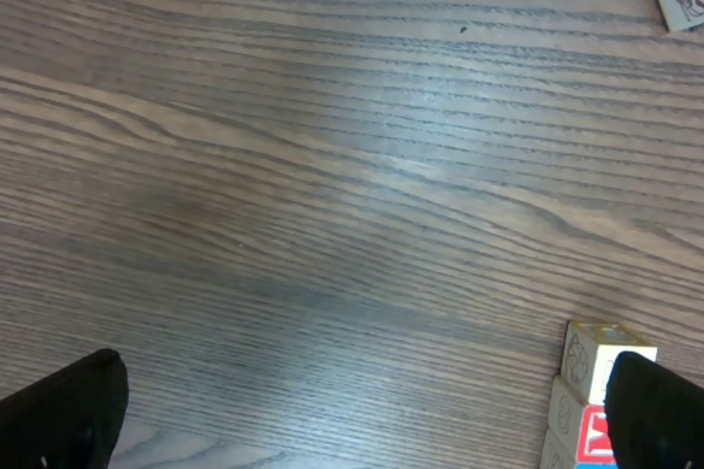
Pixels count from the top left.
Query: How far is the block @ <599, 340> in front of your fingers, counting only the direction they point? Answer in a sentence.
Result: Looking down the gripper's axis, the fingertips are behind the block @ <599, 340> by 0.099 m.
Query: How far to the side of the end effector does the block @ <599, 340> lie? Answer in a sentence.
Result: Taken left-right from the claw, the block @ <599, 340> is located 0.115 m right.
